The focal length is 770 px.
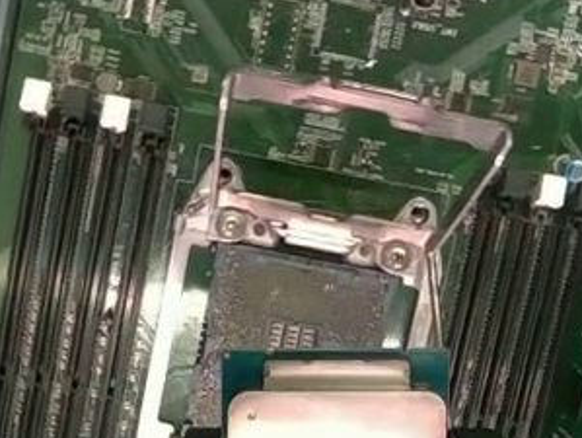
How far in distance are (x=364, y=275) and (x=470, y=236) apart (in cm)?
3.3

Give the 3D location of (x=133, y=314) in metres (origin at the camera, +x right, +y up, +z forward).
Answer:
(-0.045, -0.027, 0.222)

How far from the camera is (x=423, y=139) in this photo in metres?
0.218

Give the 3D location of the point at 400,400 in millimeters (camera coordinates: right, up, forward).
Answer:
(21, -35, 153)

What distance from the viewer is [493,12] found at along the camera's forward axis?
0.214 metres

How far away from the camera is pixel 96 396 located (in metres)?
0.226

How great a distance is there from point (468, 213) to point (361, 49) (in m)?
0.055

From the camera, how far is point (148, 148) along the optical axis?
0.206 meters

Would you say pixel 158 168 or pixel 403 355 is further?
pixel 158 168

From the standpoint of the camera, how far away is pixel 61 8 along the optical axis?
0.686 ft

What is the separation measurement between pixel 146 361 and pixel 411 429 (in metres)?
0.097

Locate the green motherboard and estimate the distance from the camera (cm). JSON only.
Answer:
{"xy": [343, 26], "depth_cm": 21.3}

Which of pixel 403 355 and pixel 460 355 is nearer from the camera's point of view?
pixel 403 355

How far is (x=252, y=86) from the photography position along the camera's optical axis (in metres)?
0.212

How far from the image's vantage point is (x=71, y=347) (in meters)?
0.223

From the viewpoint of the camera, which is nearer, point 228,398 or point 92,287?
point 228,398

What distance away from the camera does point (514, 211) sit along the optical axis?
214 millimetres

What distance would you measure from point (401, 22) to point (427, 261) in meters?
0.068
